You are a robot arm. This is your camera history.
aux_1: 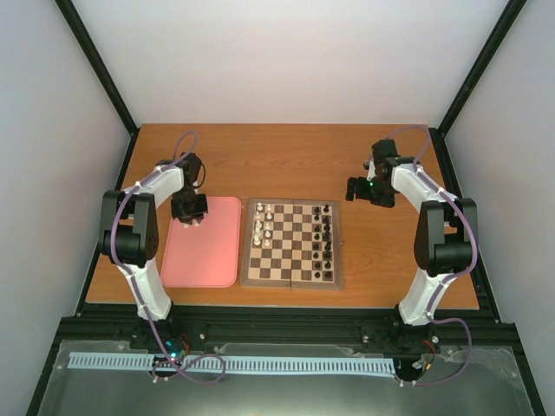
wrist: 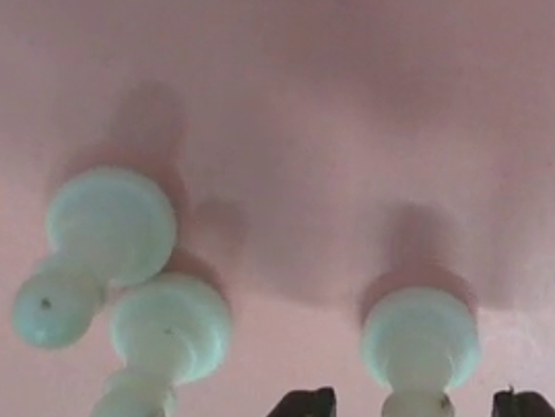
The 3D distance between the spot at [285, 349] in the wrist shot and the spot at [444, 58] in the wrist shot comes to 47 millimetres.
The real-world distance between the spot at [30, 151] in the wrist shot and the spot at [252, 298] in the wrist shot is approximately 34 millimetres.
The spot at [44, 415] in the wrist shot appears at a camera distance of 128 millimetres.
